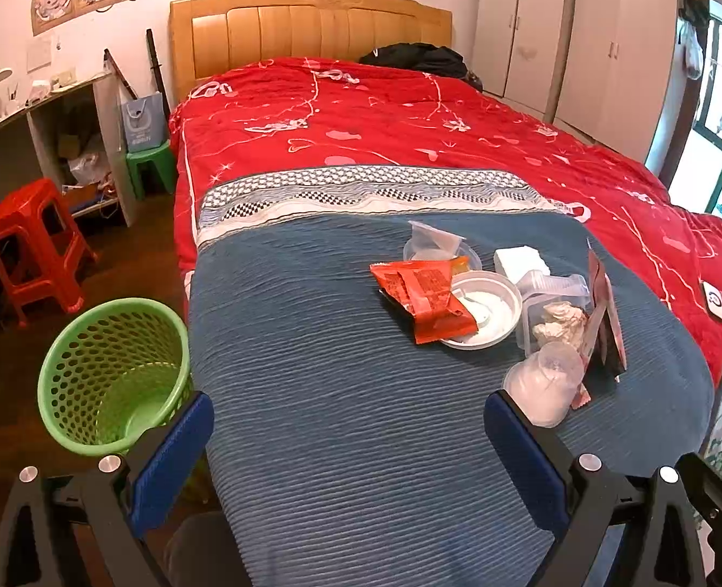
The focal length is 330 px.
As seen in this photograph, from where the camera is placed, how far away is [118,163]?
1189mm

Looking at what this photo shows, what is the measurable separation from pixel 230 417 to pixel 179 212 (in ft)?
1.583

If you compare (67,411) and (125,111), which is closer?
(67,411)

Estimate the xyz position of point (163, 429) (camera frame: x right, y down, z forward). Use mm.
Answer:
(-56, 38, 77)

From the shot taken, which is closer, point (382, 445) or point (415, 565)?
point (415, 565)

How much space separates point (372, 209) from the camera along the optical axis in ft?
1.597

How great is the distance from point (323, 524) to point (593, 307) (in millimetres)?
263

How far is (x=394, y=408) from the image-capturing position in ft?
0.802

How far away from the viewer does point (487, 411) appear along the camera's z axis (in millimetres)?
107

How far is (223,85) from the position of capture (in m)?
1.168

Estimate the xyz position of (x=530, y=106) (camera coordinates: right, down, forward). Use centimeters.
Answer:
(114.1, -124.1, 175.7)

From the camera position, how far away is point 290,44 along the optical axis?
4.578 ft

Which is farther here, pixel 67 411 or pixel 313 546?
pixel 67 411

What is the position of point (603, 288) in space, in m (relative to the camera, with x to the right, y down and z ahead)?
(0.188, -0.004, 0.209)

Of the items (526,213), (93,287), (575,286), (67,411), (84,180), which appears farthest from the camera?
(84,180)

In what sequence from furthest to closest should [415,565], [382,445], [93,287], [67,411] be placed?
1. [93,287]
2. [67,411]
3. [382,445]
4. [415,565]

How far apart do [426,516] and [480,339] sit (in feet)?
0.520

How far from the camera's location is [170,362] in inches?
21.13

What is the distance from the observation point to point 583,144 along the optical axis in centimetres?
112.7

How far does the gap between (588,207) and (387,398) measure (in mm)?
689

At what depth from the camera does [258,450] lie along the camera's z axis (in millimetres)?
217

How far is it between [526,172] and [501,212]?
299 millimetres

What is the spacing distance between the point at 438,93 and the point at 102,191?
63.99 inches
